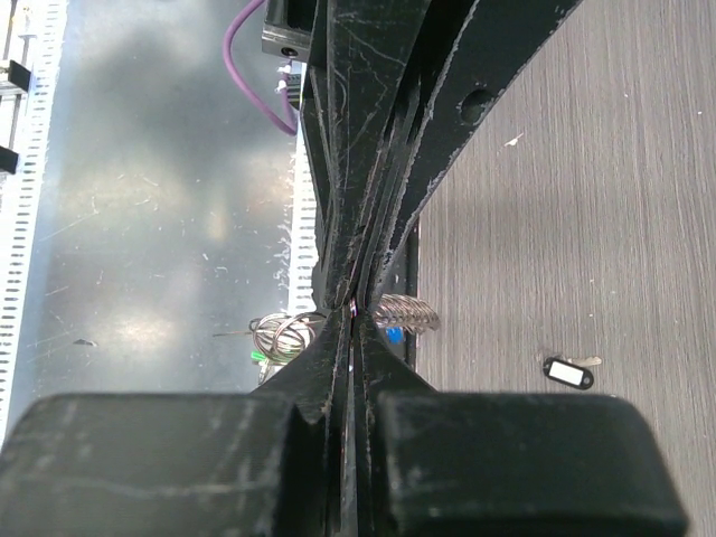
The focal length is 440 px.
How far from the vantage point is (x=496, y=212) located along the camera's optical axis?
18.12 inches

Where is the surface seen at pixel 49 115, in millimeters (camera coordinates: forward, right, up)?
(561, -401, 197)

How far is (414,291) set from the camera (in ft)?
1.51

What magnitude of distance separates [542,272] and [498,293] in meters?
0.05

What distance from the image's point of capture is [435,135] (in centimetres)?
11.2

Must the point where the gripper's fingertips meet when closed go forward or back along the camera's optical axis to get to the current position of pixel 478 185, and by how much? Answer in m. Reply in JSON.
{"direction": "forward", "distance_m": 0.318}

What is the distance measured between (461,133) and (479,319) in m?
0.36

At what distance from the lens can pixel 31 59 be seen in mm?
579

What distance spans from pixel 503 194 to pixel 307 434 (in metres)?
0.46

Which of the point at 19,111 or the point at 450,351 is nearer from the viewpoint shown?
the point at 450,351

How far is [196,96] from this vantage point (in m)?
0.53

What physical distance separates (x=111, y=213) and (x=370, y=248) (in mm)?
499

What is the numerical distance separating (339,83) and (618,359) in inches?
16.92

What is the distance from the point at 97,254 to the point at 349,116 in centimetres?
51.6

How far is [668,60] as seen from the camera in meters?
0.46

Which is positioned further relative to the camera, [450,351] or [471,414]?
[450,351]

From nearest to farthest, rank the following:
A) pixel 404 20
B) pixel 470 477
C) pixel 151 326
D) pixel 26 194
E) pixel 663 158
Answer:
pixel 470 477 < pixel 404 20 < pixel 663 158 < pixel 151 326 < pixel 26 194

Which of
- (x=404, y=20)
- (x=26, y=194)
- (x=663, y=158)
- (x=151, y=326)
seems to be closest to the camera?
(x=404, y=20)

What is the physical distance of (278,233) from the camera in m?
0.49

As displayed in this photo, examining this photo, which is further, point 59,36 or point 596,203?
point 59,36

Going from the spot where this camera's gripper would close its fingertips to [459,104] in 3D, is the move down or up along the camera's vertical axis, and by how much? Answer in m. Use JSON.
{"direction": "up", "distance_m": 0.058}

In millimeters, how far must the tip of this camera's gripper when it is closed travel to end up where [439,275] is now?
321

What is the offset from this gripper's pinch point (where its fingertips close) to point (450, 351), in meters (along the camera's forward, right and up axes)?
(0.297, 0.095, -0.067)

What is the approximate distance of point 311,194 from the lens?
494 millimetres

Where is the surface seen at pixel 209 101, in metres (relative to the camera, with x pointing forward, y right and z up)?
(0.529, -0.182, 0.202)

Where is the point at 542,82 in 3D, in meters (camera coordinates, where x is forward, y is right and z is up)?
(0.474, 0.199, 0.202)

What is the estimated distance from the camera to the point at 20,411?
0.50 metres
